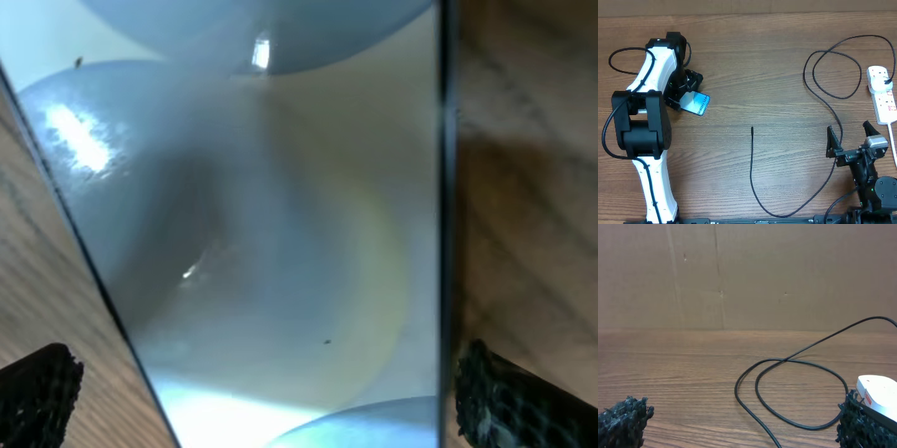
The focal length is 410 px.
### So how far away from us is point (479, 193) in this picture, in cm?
8.3

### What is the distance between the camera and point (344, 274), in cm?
8.6

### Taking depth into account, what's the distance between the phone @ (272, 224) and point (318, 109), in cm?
2.4

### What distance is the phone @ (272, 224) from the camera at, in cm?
8.1

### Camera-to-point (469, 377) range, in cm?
10.1

